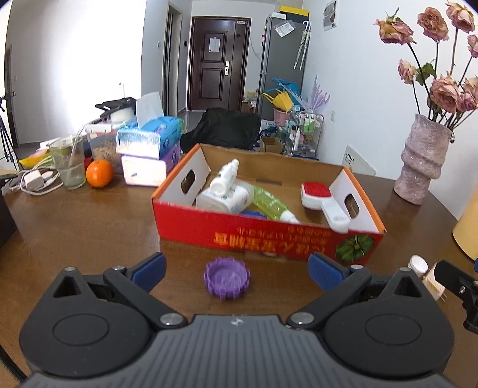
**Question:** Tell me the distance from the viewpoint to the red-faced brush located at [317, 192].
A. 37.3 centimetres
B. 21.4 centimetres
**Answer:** A.

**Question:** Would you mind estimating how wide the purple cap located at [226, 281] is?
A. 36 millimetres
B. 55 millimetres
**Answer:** B.

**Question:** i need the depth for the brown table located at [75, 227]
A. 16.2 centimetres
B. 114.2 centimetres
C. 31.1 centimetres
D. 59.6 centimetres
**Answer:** C.

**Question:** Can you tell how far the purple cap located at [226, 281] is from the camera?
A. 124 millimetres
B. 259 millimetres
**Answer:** B.

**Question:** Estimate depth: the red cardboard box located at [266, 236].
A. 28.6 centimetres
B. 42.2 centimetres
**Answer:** A.

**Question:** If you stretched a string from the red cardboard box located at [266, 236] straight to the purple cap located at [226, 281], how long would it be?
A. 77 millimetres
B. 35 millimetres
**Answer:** A.

